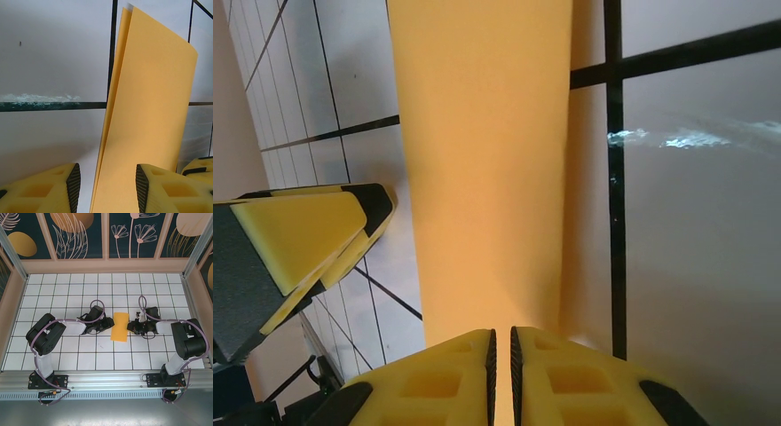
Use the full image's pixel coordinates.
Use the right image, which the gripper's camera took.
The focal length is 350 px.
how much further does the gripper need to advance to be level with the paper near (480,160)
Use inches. 1.5
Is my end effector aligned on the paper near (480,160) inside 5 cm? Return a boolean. True
